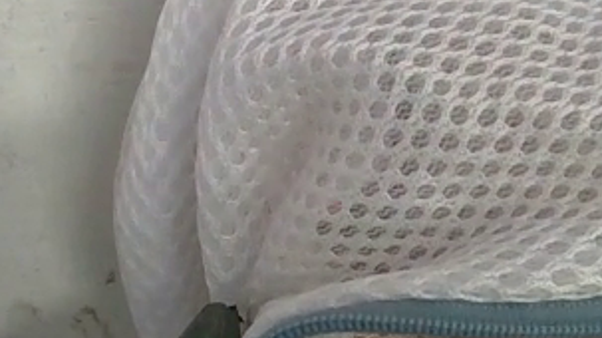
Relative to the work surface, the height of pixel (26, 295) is 0.0 cm.
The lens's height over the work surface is 16.8 cm.
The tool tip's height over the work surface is 5.1 cm.
